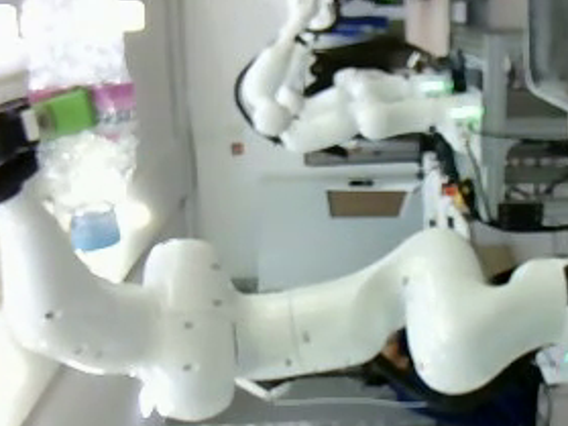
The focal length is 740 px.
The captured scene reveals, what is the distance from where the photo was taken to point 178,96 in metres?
5.222

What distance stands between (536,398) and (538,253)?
0.861 metres

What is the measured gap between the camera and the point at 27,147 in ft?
1.384

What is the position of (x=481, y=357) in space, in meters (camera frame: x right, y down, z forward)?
(0.225, 0.166, 0.828)

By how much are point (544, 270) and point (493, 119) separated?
1.359 m

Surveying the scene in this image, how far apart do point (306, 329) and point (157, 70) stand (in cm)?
412.3

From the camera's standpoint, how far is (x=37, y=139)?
415mm

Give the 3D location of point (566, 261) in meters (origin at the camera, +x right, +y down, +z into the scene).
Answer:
(0.354, 0.059, 0.893)

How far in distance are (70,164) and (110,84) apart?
56mm

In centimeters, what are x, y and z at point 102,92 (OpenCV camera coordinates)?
(-10.7, -7.0, 42.8)

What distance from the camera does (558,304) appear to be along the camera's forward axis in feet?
2.799

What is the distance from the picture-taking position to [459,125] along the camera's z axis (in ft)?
7.245

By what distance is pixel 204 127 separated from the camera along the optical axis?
5435 mm

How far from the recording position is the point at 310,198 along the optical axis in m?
5.117

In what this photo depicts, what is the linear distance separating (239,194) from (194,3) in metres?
1.437

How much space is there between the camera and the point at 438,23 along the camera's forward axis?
224.9 centimetres

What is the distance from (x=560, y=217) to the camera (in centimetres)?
241.1
